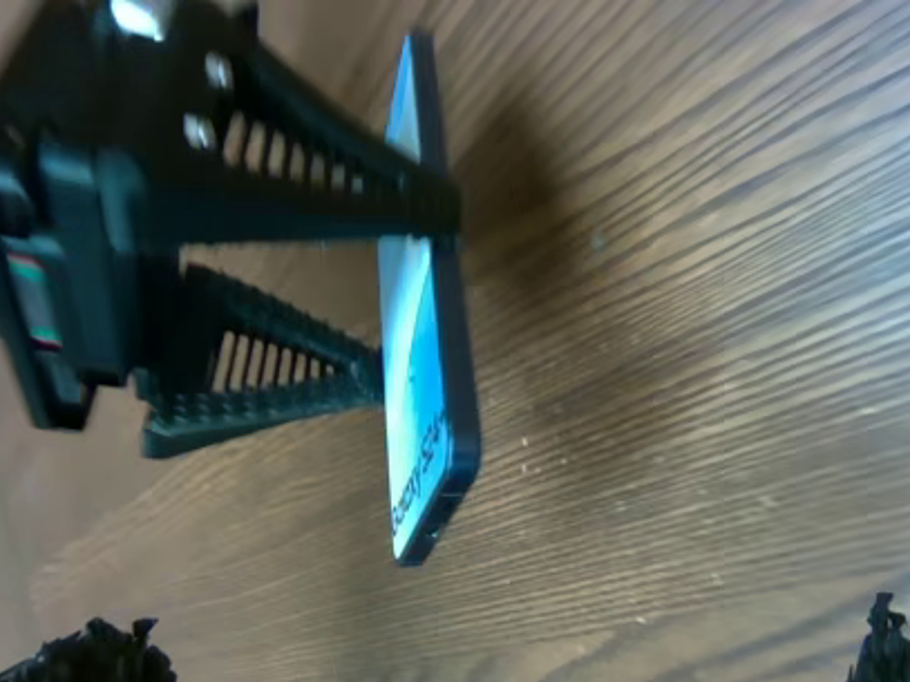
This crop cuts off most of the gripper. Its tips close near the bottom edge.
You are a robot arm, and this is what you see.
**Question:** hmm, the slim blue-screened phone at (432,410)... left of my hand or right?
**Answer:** Left

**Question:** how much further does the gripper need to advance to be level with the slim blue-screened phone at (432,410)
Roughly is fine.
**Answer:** 3 inches

